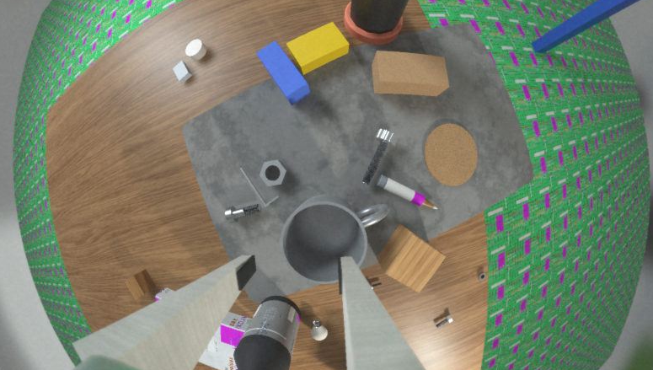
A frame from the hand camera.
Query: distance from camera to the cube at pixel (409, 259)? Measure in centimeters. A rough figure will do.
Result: It's roughly 26 centimeters from the lens.
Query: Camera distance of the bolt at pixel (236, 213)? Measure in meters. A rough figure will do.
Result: It's roughly 0.30 meters from the lens.
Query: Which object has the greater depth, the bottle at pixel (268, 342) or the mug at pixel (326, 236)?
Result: The mug, I'd say.
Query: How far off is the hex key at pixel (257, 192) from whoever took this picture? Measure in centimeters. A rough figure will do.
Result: Approximately 32 centimeters.
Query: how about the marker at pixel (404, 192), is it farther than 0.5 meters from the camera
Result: No
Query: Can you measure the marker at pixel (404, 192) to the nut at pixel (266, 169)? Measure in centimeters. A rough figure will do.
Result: About 18 centimeters apart.
